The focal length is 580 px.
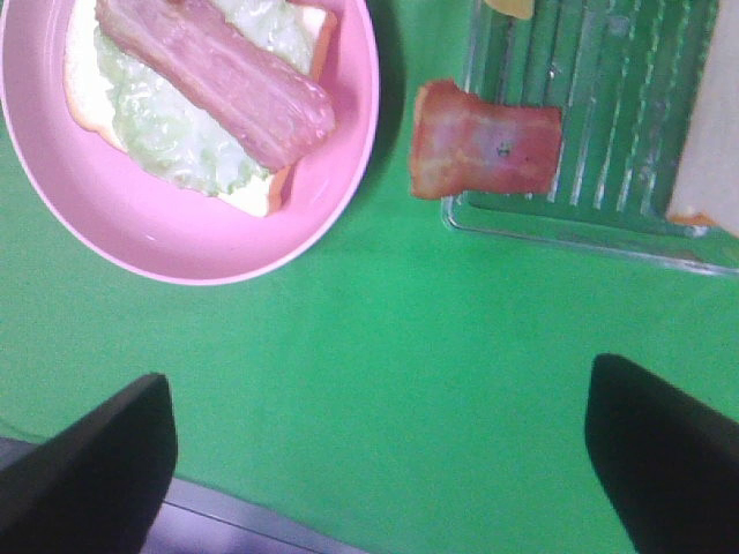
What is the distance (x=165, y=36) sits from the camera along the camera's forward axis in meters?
0.29

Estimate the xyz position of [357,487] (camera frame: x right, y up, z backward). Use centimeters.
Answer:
(-0.7, -14.1, -35.2)

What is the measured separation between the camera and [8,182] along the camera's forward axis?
1.177ft

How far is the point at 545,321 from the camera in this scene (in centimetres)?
31.0

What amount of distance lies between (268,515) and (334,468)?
5.8 centimetres

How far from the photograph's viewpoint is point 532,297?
30.9cm

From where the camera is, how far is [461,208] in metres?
0.31

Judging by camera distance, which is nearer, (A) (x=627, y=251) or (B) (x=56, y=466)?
(B) (x=56, y=466)

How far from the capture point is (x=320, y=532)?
0.36 m

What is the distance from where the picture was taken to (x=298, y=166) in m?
0.31

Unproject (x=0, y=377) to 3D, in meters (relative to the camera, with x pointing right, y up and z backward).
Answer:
(-0.248, -0.083, -0.392)

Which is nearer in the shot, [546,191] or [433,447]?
[546,191]

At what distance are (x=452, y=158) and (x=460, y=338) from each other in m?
0.12

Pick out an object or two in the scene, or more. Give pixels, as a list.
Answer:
- cheese slice (509,8)

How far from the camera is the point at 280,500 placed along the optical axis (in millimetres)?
365

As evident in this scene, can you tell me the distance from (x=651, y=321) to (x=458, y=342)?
0.10 metres

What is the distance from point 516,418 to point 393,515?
3.89 inches
